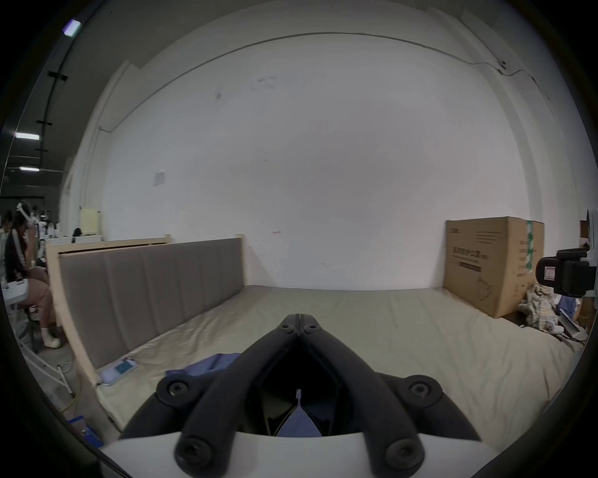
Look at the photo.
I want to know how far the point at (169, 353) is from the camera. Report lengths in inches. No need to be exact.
around 16 in
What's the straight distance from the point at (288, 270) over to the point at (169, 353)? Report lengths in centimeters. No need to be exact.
around 92 cm
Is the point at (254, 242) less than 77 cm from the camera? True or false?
false
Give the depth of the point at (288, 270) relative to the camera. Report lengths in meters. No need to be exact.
around 1.24 m
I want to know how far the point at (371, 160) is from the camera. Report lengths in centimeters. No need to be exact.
around 109 cm
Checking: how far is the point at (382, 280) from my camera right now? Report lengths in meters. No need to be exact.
around 1.12 m
